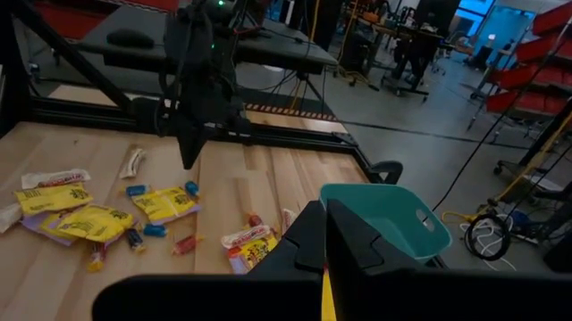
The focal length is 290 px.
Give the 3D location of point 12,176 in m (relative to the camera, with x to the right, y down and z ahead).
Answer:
(-0.423, 0.021, 0.440)

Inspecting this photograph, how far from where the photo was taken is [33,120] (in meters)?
0.556

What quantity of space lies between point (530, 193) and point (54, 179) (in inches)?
127.59

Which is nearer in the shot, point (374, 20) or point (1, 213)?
point (1, 213)

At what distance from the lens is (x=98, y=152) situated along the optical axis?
0.530 metres

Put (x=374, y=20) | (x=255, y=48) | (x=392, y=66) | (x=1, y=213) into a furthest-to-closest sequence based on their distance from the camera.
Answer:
(x=392, y=66) → (x=374, y=20) → (x=255, y=48) → (x=1, y=213)

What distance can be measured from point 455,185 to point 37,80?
142.23 inches

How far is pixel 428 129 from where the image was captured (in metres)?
3.600

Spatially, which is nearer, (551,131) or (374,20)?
(551,131)

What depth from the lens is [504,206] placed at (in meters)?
2.254

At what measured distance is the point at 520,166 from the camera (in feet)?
9.639

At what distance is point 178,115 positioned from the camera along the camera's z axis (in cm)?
43.2

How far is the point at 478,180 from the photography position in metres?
2.790

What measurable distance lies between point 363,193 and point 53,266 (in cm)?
46.3

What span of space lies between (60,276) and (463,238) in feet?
7.320

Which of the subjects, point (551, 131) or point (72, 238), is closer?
point (72, 238)

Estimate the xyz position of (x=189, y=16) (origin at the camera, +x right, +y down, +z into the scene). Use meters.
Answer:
(-0.127, -0.185, 0.367)

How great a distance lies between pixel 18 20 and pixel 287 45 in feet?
2.314

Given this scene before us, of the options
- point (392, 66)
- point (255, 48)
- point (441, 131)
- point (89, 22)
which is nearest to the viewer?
point (255, 48)

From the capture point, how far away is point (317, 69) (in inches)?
39.29

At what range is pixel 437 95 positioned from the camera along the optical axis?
16.563 ft

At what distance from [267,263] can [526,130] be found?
4.913 metres

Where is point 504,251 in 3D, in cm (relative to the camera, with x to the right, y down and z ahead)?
(129.9, 53.7, 173.7)
